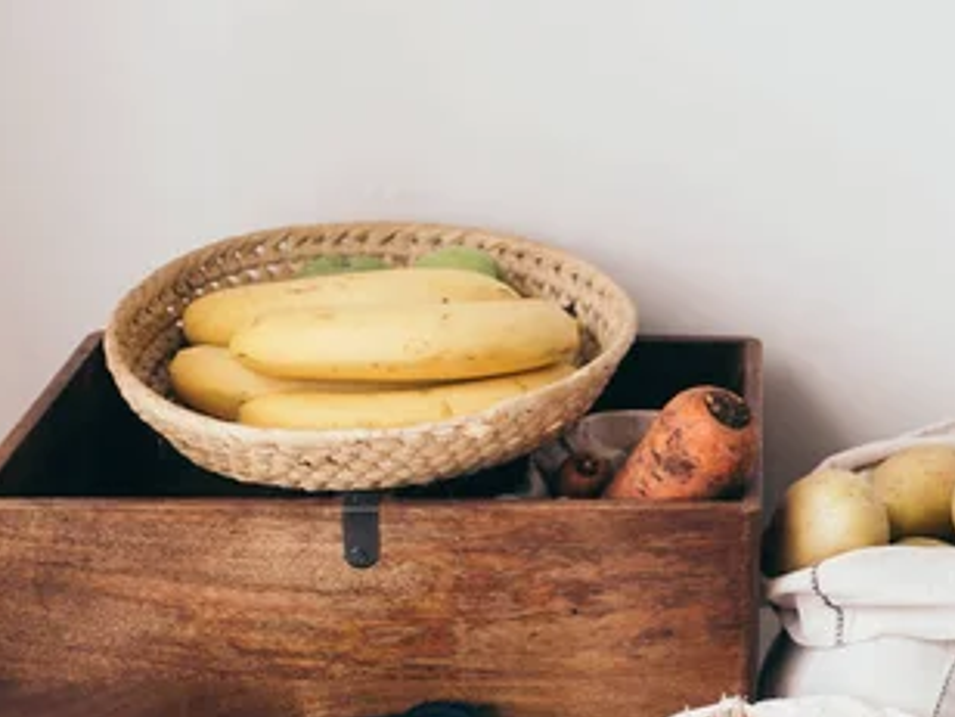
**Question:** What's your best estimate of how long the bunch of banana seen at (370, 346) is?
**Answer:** 0.22 metres.

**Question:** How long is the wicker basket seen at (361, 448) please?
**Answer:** 0.28 metres.

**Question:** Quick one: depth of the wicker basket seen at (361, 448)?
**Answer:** 1.69 metres.

